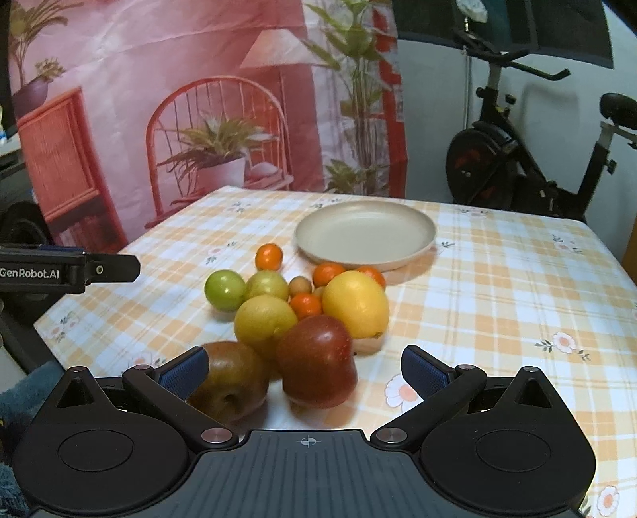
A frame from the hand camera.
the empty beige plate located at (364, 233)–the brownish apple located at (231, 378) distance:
11.8 in.
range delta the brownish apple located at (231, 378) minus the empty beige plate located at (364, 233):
-9.2 in.
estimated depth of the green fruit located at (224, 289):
11.9 in.
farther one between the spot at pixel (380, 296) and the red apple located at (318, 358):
The spot at pixel (380, 296).
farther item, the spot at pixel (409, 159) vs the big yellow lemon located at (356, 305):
The spot at pixel (409, 159).
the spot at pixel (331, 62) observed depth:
29.4 in.
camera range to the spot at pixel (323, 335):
7.7 in.
